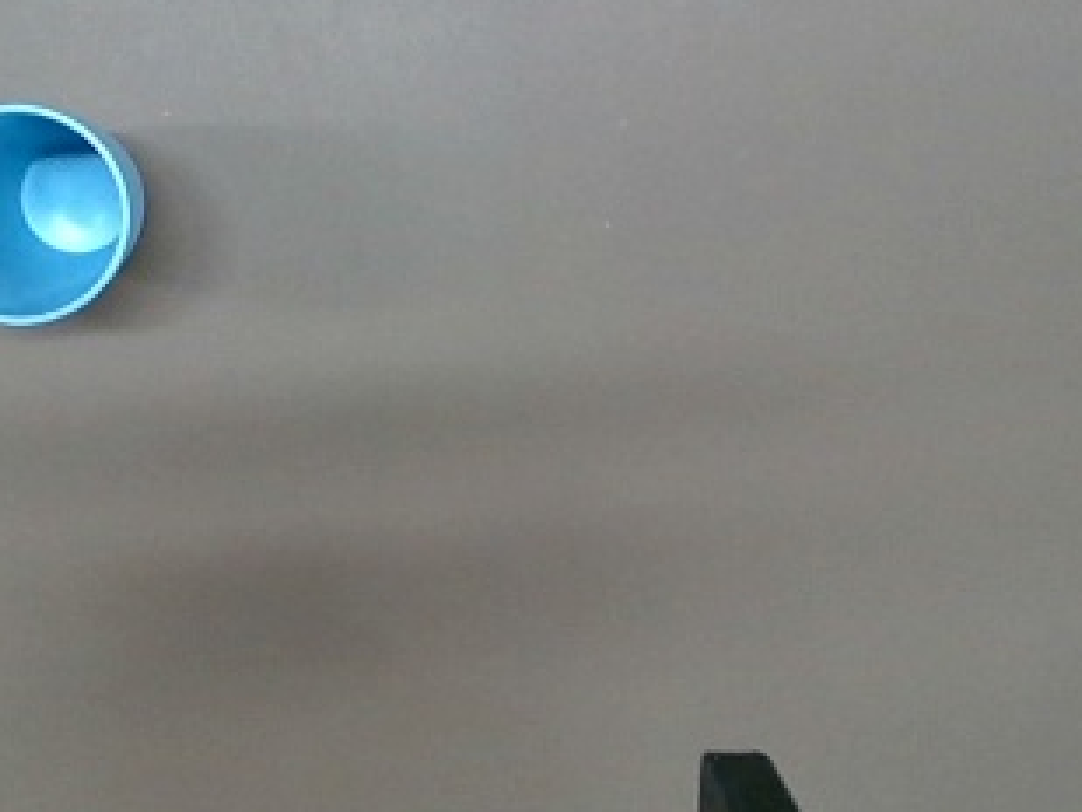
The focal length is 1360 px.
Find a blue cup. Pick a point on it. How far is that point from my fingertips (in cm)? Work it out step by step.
Where the fingertips would meet: at (303, 783), depth ≈ 16.4 cm
Blue cup: at (22, 204), depth ≈ 58.5 cm
Ahead = object depth - fingertip depth = 58.5 - 16.4 = 42.1 cm
Right of the fingertips ≈ -14.7 cm
Down from the fingertips ≈ -9.1 cm
Distance = √(ahead² + right² + down²) = √(42.1² + (-14.7)² + (-9.1)²) = 45.5 cm
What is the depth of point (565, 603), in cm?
62.0
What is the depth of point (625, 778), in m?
0.634
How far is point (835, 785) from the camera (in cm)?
63.6
